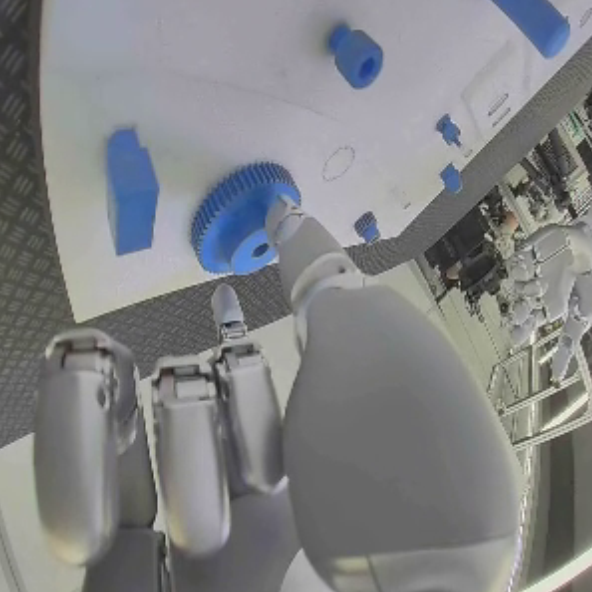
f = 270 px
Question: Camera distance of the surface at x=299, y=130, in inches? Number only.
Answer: 4.6

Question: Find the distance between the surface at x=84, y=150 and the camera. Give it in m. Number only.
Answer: 0.067

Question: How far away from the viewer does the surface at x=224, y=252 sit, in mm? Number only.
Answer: 128

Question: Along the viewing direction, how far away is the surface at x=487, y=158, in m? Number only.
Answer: 0.332

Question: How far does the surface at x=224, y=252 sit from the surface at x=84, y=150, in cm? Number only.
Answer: 7.3

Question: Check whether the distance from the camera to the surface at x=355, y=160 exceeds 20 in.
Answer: no

